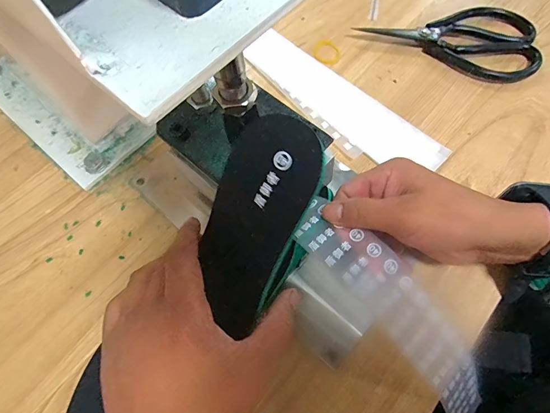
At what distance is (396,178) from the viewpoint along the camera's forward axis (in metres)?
0.24

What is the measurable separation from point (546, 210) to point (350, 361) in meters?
0.17

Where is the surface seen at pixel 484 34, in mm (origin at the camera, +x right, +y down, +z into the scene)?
(227, -186, 378)

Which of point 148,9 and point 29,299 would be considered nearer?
point 148,9

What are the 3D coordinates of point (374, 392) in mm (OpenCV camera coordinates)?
(71, 133, 254)

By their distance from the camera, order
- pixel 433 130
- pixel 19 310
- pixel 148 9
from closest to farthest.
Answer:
pixel 148 9
pixel 19 310
pixel 433 130

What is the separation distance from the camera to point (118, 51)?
0.386 ft

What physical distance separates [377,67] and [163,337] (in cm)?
33.2

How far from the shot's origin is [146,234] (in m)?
0.32

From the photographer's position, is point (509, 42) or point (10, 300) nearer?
point (10, 300)

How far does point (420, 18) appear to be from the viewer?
0.41 metres

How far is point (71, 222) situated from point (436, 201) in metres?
0.30

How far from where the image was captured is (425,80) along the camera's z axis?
36.8 cm

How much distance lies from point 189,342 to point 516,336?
1.369 ft

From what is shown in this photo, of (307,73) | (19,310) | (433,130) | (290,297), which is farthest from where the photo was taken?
(307,73)

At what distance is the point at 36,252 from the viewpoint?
1.036 feet

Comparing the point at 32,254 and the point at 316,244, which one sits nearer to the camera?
the point at 316,244

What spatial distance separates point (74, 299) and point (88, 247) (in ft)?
0.14

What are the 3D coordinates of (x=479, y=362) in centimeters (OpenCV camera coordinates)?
(24.9, 19.0, 42.4)

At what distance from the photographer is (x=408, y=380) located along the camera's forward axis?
255 mm

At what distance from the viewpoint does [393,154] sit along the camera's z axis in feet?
1.09

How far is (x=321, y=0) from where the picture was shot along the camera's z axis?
0.43 m

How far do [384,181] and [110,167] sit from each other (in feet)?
0.83
